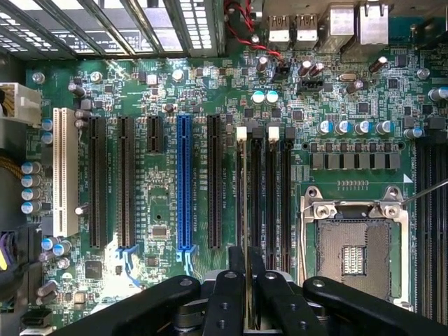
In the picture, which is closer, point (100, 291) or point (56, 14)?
point (56, 14)

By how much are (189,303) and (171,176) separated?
0.11m

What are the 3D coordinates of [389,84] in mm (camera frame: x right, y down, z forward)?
(116, -60, 190)

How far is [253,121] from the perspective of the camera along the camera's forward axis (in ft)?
0.62

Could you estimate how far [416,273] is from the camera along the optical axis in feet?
0.62

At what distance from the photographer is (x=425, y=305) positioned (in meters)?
0.19

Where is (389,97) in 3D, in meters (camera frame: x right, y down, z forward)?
(0.116, -0.051, 0.190)

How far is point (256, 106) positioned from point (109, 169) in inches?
4.43

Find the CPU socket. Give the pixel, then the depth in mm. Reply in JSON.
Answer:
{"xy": [353, 258], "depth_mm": 189}

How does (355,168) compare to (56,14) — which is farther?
(355,168)

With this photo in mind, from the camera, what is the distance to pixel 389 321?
7.8 centimetres

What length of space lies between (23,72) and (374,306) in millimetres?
248

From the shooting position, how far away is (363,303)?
0.09m

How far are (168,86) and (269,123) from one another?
76 mm

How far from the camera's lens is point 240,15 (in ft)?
0.55

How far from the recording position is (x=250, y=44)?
0.18 metres

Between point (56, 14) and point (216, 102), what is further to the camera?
point (216, 102)

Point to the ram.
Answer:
(246,294)

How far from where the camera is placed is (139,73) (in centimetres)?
19.4
